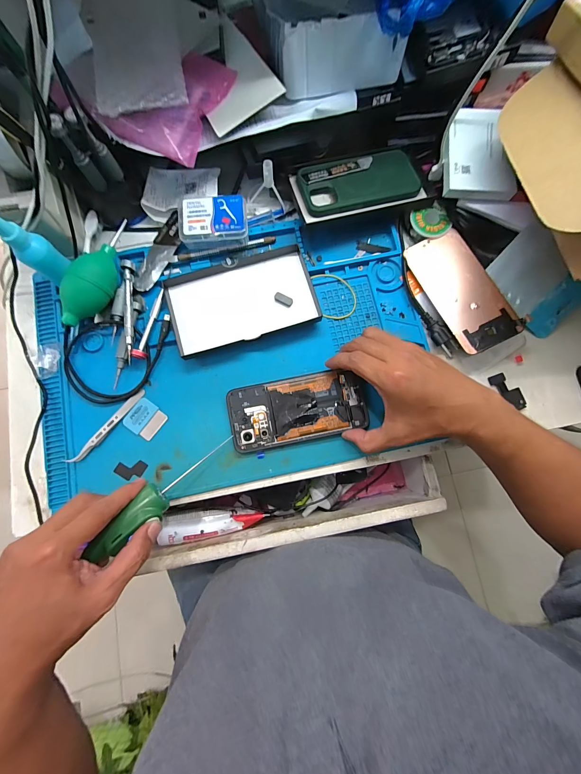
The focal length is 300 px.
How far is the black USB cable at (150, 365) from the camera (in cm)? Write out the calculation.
Edges: (64, 337), (167, 337)
Physical size ≈ 12.5 cm
Apparent size = 167 - 64 = 103 px
Depth = focal length · physical size / apparent size = 300 · 12.5 / 103 = 36.4 cm
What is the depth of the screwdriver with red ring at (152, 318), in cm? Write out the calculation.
Edges: (161, 288), (140, 359)
Physical size ≈ 8.9 cm
Apparent size = √((161 - 140)² + (359 - 288)²) = 74 px
Depth = focal length · physical size / apparent size = 300 · 8.9 / 74 = 36.1 cm
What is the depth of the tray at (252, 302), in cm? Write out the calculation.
Edges: (171, 320), (312, 283)
Physical size ≈ 18.3 cm
Apparent size = √((312 - 171)² + (320 - 283)²) = 146 px
Depth = focal length · physical size / apparent size = 300 · 18.3 / 146 = 37.6 cm
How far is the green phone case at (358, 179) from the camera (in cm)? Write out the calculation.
Edges: (299, 194), (417, 172)
Physical size ≈ 15.2 cm
Apparent size = √((417 - 299)² + (194 - 172)²) = 120 px
Depth = focal length · physical size / apparent size = 300 · 15.2 / 120 = 38.0 cm
